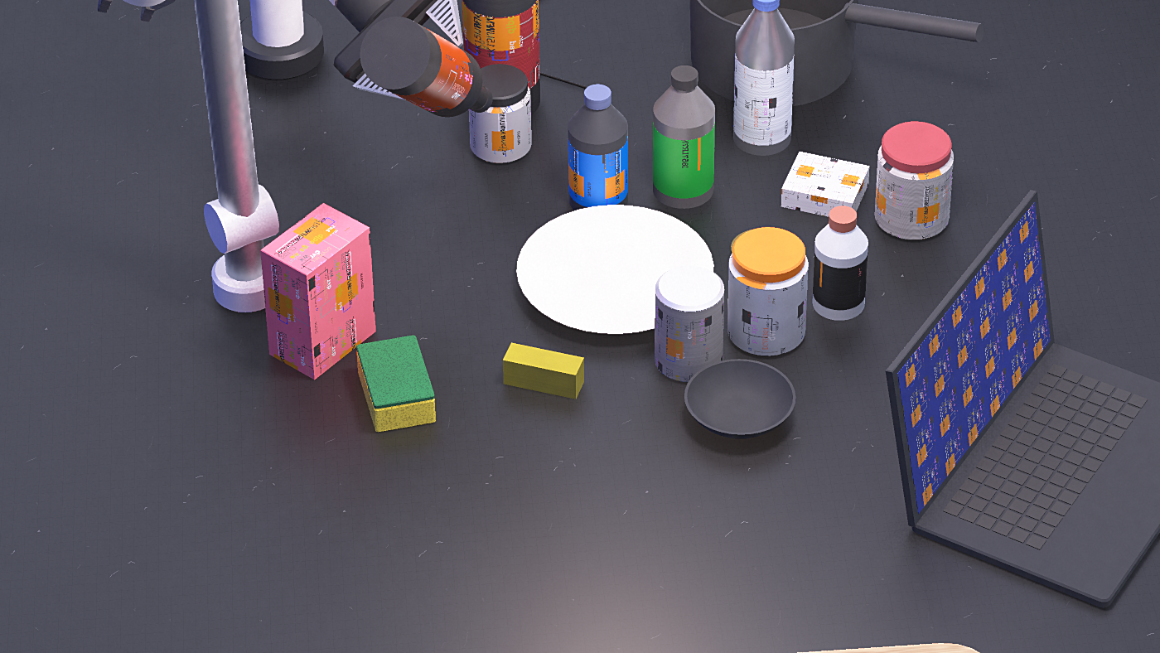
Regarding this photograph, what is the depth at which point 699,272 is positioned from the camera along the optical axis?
156.74 inches

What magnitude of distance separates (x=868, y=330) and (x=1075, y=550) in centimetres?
40.3

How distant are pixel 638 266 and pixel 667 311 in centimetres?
20.8

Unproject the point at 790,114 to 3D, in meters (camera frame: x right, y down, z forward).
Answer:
(0.244, -0.245, 4.292)

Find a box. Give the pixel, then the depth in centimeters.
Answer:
(318,290), 395.3 centimeters

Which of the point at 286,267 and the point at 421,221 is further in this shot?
the point at 421,221

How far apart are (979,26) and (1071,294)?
34.7 cm

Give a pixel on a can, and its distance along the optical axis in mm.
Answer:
[688, 321], 3950 mm

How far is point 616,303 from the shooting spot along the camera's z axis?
410.5 centimetres

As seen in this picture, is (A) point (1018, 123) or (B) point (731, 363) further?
(A) point (1018, 123)

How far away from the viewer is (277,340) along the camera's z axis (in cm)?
402.7

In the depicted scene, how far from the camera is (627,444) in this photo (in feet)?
12.932

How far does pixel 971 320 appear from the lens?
3.846 m

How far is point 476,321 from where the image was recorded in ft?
13.421

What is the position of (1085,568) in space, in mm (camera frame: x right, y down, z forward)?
(515, 247, 3781)

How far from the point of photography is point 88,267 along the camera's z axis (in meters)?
4.166

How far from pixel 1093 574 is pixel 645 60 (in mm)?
981

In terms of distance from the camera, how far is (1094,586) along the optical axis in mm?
3762
